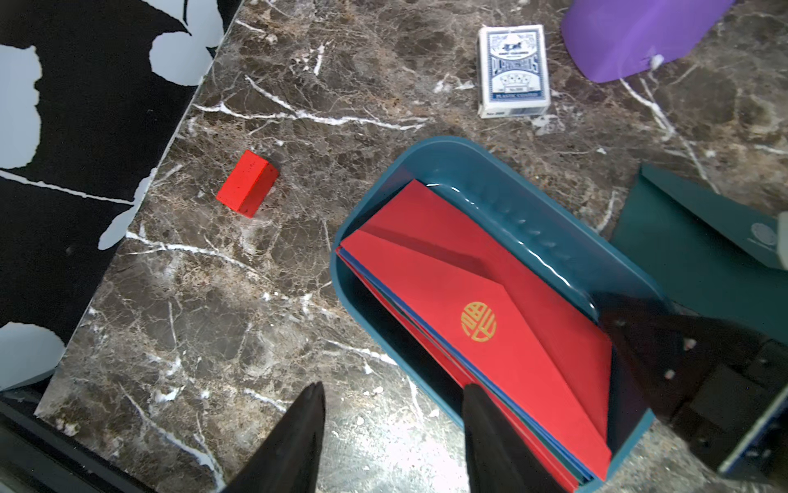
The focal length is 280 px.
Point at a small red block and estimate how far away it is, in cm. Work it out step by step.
Pixel: (247, 185)
Endpoints: (232, 209), (264, 159)
Span in pixels = √((264 − 232)² + (209 − 159)²) = 59 px
Physical span ≈ 5.8 cm
Distance from the camera = focal length × physical span / span in pixels = 280 × 5.8 / 59 = 27.5 cm
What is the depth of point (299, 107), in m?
0.326
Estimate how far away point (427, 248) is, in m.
0.223
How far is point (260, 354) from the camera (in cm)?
27.8
